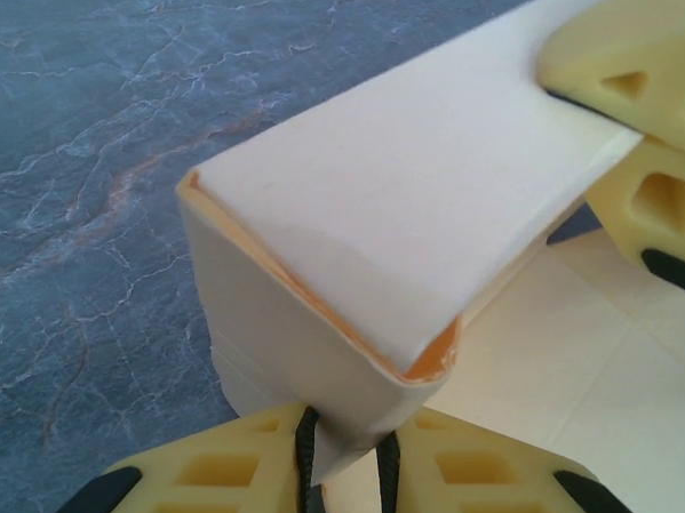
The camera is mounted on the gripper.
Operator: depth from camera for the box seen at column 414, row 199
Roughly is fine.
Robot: 66 mm
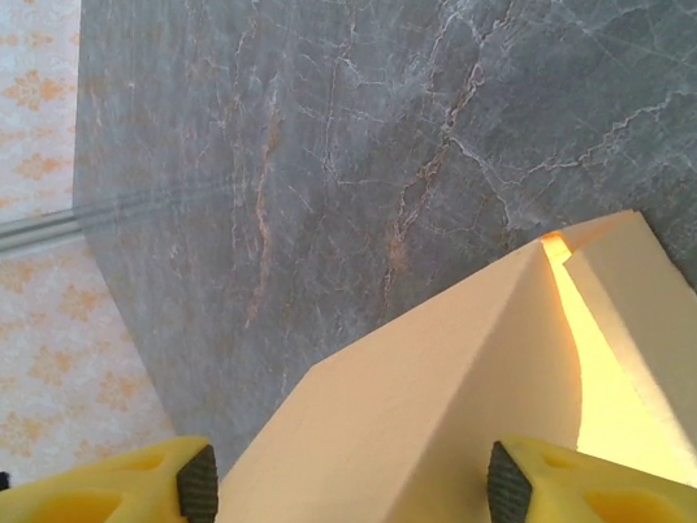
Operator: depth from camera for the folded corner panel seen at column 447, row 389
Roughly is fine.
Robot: 101 mm
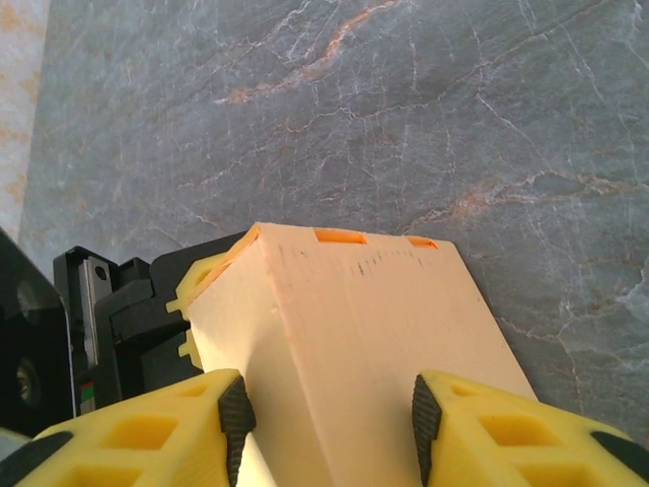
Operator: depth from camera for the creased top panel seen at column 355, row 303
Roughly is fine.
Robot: 98 mm
